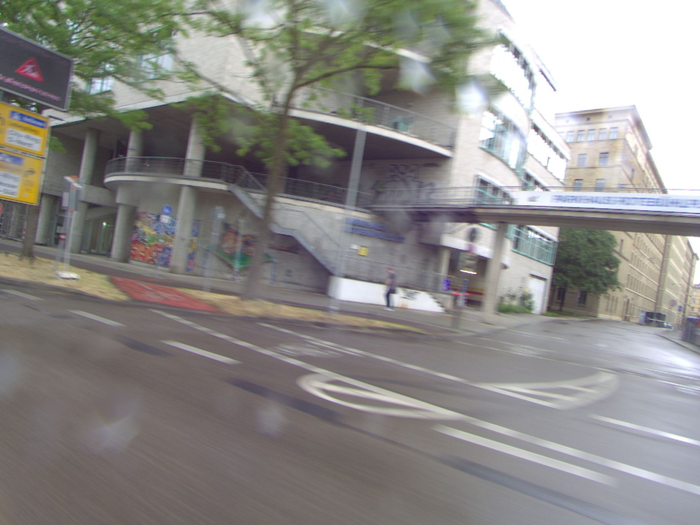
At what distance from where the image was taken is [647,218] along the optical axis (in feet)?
51.8

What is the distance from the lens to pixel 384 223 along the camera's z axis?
24.1 metres

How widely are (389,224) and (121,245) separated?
16744mm

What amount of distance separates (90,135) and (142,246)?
1109 cm

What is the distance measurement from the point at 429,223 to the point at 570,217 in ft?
24.7

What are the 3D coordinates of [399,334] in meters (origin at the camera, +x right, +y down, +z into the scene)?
(1.45, 2.04, 12.61)

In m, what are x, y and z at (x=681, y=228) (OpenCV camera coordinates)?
(12.32, -1.24, 15.65)

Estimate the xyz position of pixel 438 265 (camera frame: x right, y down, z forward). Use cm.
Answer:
(515, 17, 2480)

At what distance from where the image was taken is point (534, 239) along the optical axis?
134ft

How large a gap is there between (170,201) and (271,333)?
60.6ft

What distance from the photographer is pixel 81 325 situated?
7.73m

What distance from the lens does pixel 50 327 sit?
7.28 meters

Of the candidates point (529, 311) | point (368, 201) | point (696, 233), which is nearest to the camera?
point (696, 233)

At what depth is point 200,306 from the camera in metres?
12.2

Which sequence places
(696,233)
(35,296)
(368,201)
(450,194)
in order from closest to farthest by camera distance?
(35,296)
(696,233)
(450,194)
(368,201)

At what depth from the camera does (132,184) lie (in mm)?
26527

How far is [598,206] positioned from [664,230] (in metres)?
2.45

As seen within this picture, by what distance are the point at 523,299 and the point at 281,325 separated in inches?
1293

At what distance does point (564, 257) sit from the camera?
47725 millimetres

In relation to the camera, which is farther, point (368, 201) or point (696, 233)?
point (368, 201)

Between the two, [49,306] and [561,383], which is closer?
[561,383]

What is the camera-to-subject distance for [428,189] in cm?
2175

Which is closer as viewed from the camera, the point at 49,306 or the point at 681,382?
the point at 49,306
